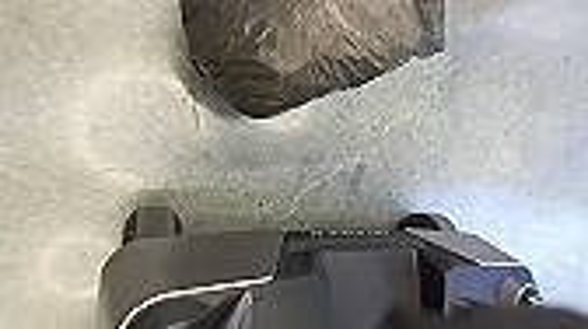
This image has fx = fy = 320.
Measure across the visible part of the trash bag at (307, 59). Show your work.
Actual span ≈ 27.3 cm
Endpoints: (194, 59), (407, 59)
Apparent span = 407 − 194 = 213 px
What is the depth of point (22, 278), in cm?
49.7
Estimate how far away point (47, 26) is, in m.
0.458
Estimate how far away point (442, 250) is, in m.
0.505
